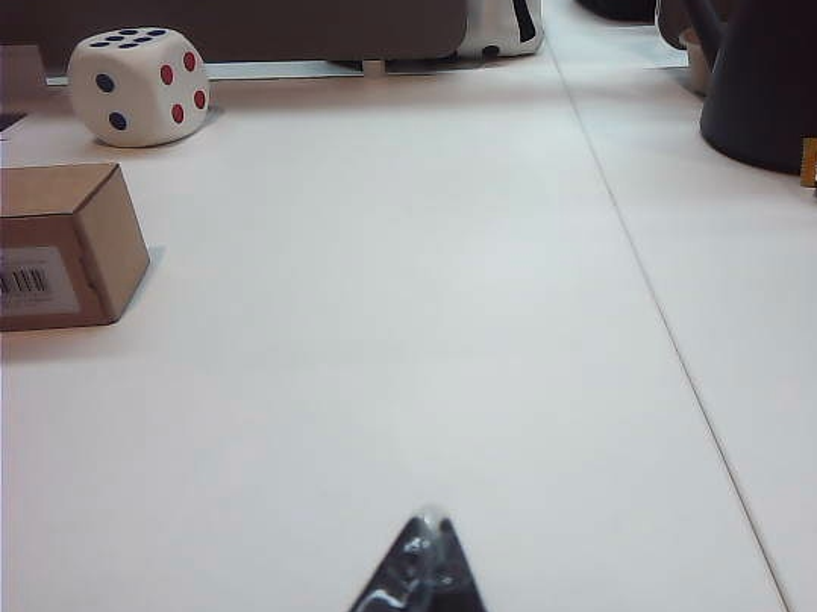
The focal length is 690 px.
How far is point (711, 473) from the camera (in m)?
0.28
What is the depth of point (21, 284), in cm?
35.4
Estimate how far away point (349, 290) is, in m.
0.40
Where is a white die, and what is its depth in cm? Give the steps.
Position in the image: (137, 79)
Opposite edges: (130, 29), (147, 145)
Size in pixels = √((147 - 130)² + (145 - 29)²) = 117 px
True size ≈ 10.0 cm
Distance from the camera = focal length × true size / size in pixels = 690 × 10.0 / 117 = 59.0 cm
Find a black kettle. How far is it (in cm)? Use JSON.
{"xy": [807, 58], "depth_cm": 48.6}
